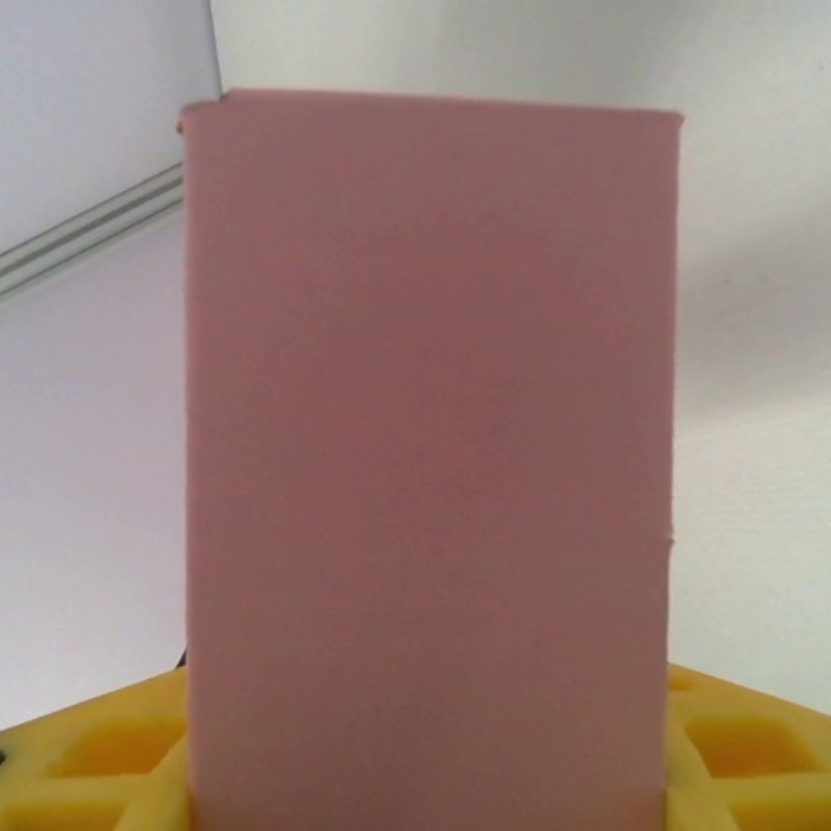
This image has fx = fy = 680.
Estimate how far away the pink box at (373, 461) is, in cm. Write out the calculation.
Physical size ≈ 4.1 cm
Opposite edges: (189, 461), (670, 461)
Apparent size = 670 - 189 = 481 px
Depth = focal length × physical size / apparent size = 680 × 4.1 / 481 = 5.8 cm
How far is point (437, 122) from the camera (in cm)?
5.6
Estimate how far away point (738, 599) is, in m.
0.358
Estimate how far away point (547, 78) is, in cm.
25.1
